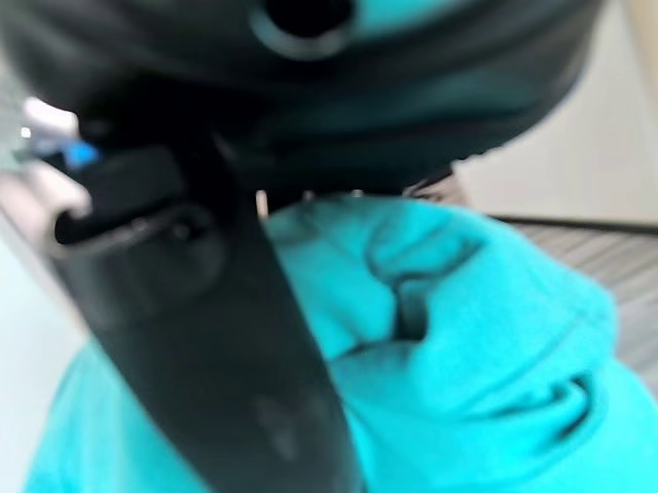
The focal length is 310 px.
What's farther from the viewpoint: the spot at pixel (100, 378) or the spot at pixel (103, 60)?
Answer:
The spot at pixel (100, 378)
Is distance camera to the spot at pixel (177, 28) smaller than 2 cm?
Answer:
No
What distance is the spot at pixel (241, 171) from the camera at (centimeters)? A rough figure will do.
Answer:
Approximately 7 cm
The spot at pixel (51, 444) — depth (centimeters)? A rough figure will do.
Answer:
Approximately 9 cm
